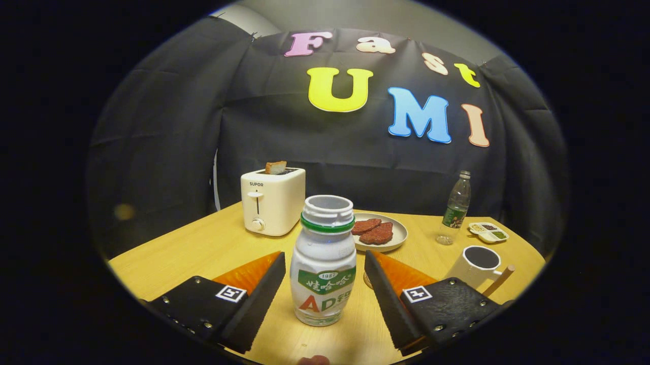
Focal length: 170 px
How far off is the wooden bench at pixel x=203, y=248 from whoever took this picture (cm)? About 29.1 cm from the camera.
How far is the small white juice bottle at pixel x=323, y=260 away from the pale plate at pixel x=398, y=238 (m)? Best guess: 0.343 m.
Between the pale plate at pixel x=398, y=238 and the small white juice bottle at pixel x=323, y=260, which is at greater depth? The pale plate is more distant.
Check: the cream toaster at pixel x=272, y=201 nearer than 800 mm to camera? Yes
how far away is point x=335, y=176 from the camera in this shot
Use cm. About 71.4 cm from the camera.
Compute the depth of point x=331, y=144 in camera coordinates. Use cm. It's roughly 69.2 cm from the lens.
